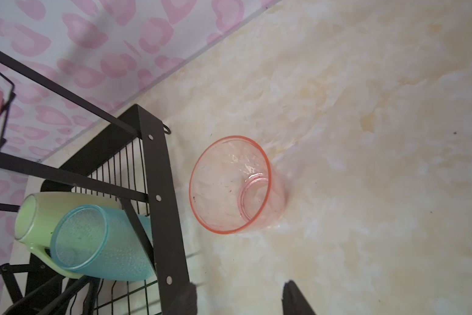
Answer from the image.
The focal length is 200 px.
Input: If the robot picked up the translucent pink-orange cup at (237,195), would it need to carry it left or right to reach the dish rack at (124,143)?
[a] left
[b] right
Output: [a]
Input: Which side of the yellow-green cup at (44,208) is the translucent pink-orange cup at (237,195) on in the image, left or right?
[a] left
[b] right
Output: [b]
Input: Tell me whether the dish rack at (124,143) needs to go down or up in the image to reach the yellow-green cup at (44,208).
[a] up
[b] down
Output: [b]
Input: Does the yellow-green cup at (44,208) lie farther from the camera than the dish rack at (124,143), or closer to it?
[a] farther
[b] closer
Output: [b]
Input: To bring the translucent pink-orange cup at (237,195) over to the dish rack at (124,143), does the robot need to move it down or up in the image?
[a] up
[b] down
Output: [a]
